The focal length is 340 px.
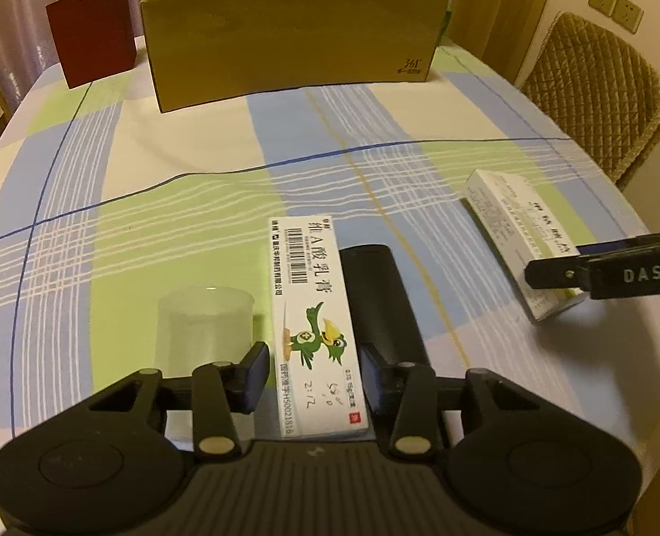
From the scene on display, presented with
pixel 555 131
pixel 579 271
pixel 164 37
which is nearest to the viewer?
pixel 579 271

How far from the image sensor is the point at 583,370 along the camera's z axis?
0.614ft

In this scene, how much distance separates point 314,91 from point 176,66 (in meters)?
0.15

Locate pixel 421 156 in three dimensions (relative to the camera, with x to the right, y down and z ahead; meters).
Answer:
(0.085, -0.103, 0.292)

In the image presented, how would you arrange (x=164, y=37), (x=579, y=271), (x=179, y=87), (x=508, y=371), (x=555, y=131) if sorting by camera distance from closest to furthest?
(x=579, y=271)
(x=508, y=371)
(x=164, y=37)
(x=179, y=87)
(x=555, y=131)

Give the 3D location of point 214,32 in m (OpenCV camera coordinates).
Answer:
(-0.105, -0.221, 0.243)

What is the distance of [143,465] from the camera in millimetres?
48

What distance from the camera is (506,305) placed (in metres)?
0.21

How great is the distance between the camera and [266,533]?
0.04 meters

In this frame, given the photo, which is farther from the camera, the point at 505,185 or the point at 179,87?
the point at 179,87

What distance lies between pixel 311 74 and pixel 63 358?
0.35 m

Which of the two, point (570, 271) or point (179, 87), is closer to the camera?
point (570, 271)

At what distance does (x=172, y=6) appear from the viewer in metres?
0.20

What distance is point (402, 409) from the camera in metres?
0.07

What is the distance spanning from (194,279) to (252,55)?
0.775 ft

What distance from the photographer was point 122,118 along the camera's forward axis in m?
0.28

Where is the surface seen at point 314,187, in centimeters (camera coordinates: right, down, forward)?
(-1.1, -6.2, 25.2)

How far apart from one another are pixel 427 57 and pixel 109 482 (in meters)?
0.47

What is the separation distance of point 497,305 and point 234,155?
237mm

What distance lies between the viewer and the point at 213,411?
72 mm

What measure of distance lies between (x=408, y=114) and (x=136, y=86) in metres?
0.33

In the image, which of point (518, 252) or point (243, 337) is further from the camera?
point (518, 252)

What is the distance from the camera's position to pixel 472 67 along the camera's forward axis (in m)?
0.46
